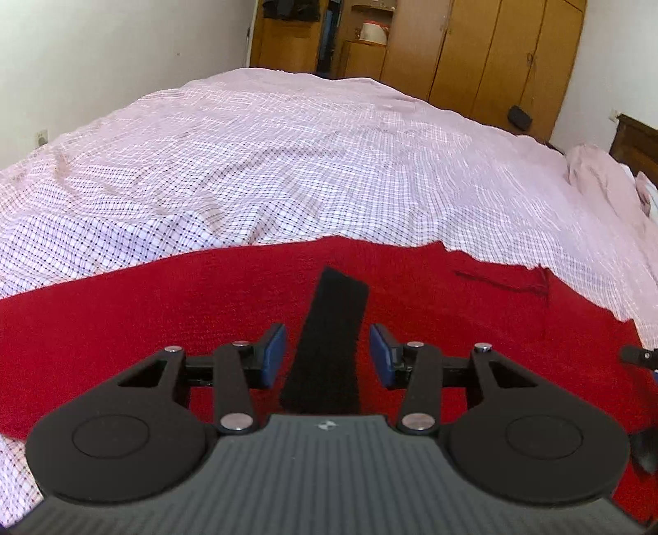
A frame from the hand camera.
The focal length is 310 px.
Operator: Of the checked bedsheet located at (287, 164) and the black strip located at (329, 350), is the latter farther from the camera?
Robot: No
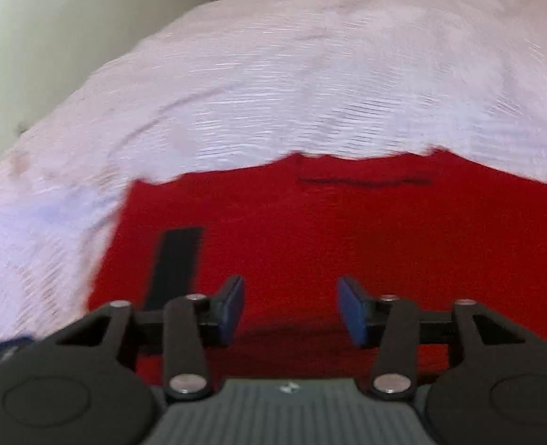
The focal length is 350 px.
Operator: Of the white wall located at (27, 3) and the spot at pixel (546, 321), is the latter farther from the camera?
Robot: No
